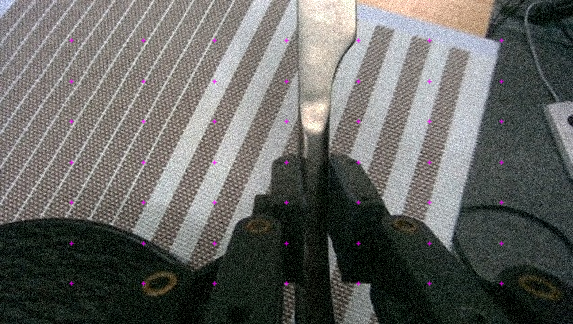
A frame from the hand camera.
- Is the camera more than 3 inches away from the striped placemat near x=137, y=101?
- Yes.
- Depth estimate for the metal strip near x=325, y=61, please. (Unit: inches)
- 3.8 inches.
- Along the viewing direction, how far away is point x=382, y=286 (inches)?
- 2.8 inches.
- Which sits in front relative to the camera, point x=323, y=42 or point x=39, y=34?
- Point x=323, y=42.
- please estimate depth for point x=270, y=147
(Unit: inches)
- 6.3 inches.
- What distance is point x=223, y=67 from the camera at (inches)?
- 6.9 inches.
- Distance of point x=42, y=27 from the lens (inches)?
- 7.5 inches.
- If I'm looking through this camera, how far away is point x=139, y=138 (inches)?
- 6.5 inches.
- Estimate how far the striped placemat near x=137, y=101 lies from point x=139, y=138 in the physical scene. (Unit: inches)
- 0.9 inches.
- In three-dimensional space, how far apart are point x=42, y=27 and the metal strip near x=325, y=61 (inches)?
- 7.9 inches.
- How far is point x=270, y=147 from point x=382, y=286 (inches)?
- 4.0 inches.
